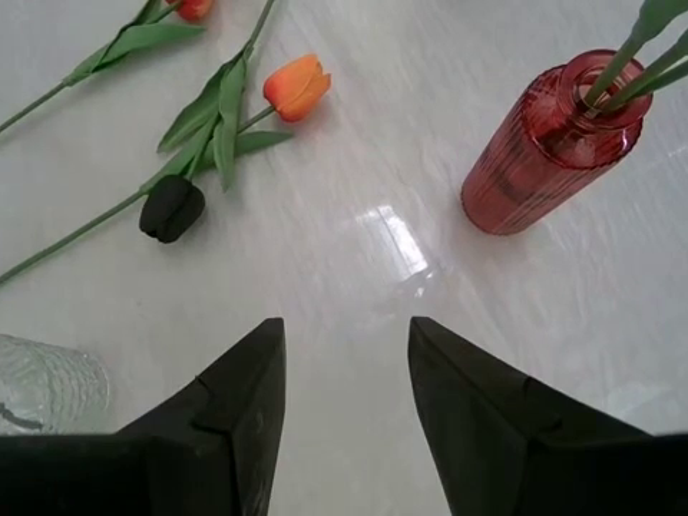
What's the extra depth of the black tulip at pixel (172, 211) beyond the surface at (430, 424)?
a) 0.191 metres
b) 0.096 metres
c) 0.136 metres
a
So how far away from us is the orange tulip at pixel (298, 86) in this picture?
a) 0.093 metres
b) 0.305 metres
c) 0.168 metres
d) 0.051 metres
b
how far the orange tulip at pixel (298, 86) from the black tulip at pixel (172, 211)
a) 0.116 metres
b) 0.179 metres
a
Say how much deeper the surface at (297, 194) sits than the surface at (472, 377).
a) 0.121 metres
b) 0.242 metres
b
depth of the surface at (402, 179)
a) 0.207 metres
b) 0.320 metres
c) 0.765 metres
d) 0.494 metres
b
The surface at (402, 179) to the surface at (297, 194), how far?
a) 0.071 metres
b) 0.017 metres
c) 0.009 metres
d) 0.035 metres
a
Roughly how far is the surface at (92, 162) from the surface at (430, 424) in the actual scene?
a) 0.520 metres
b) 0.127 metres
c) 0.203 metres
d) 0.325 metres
d
